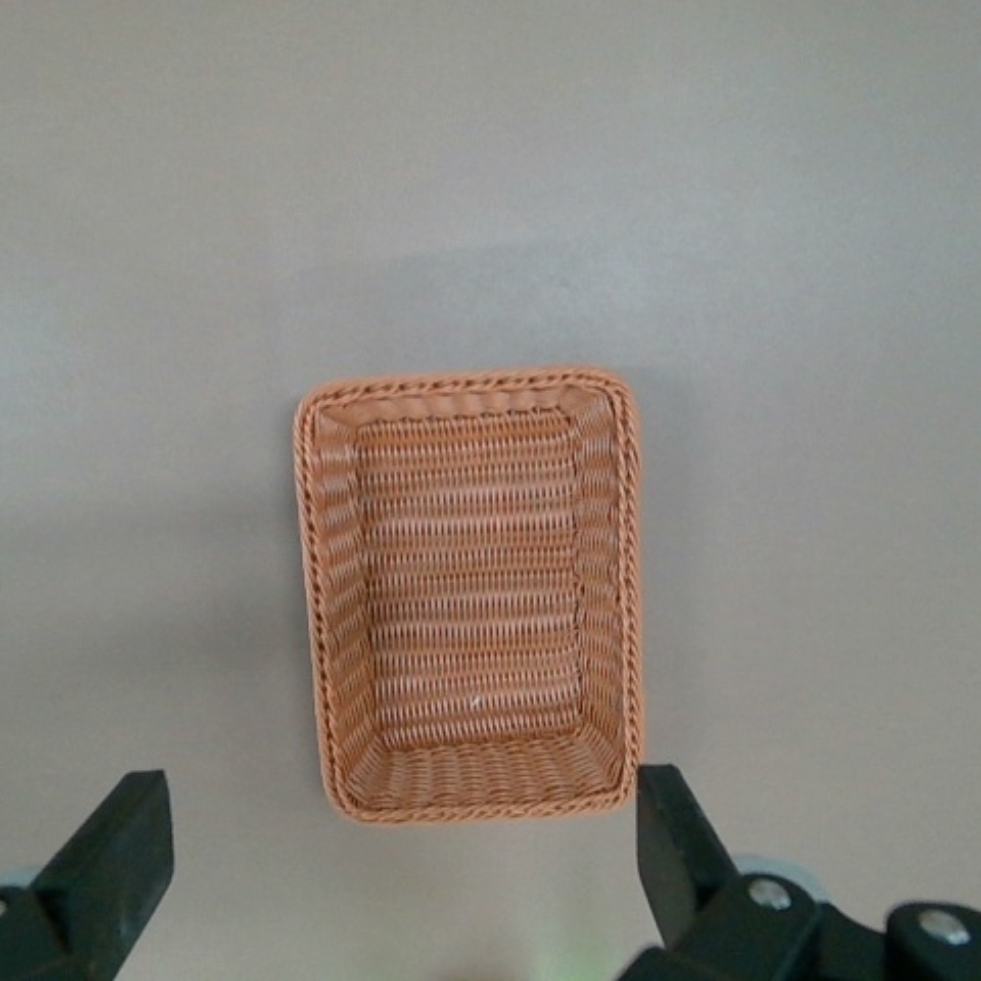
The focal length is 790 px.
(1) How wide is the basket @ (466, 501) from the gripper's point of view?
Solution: The basket @ (466, 501) measures 239 millimetres across.
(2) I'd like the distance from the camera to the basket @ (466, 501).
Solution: The distance from the camera to the basket @ (466, 501) is 625 millimetres.
